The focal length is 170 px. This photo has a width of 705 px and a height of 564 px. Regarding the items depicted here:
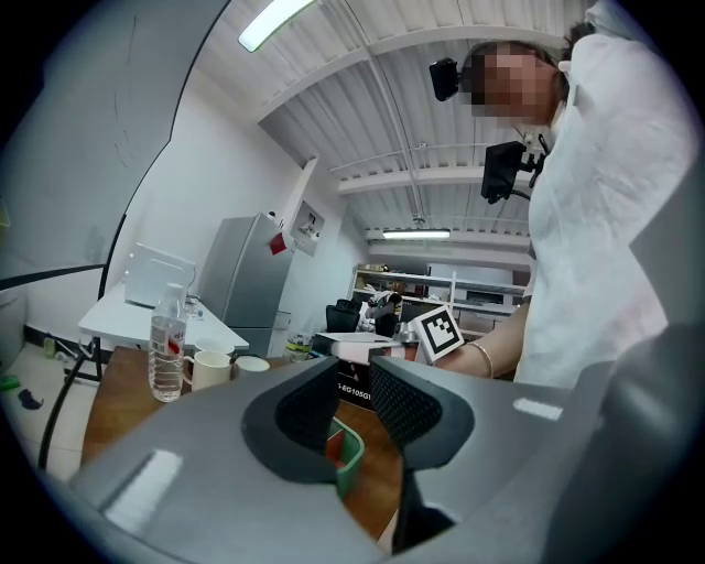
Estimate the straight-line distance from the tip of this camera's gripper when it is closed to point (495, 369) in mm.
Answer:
246

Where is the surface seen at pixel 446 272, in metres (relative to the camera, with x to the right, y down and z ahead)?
(2.164, -0.114, 3.611)

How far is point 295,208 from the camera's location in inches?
77.35

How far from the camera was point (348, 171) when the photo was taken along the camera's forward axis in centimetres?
240.9

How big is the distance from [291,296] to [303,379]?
7.083 feet

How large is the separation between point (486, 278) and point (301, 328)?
12.951 ft

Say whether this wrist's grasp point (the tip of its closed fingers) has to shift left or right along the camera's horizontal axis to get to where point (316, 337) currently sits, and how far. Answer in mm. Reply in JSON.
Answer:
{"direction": "left", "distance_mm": 137}

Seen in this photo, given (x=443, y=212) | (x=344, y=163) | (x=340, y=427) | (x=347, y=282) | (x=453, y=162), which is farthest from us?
(x=347, y=282)

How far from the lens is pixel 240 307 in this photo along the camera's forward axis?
3.464 ft

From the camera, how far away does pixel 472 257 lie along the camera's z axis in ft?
10.07

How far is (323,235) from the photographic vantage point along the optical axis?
100.41 inches

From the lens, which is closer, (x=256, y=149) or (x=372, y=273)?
(x=256, y=149)

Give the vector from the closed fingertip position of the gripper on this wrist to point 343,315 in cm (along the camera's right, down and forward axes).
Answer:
(-16.6, 49.3, 223.1)

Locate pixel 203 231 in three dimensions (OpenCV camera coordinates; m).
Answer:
(-1.377, -0.417, 1.185)

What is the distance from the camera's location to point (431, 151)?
1.65 meters

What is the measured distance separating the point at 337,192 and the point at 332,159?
59.2 cm

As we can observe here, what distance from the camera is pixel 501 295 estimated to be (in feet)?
9.59

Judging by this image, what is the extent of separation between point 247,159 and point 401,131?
5.637ft

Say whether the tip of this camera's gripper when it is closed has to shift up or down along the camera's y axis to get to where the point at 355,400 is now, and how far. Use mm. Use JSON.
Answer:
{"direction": "down", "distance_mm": 303}

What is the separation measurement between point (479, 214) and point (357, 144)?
7.460 feet

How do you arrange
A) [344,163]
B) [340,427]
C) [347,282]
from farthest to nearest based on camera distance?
[347,282]
[344,163]
[340,427]

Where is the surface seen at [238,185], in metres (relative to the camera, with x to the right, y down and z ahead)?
(-1.223, -0.974, 1.422)

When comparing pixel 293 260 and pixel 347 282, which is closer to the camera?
pixel 293 260

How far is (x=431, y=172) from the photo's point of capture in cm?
186.0

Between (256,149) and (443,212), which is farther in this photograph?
(443,212)

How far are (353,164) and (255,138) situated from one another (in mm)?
1399

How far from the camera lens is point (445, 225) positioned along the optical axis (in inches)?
119.26
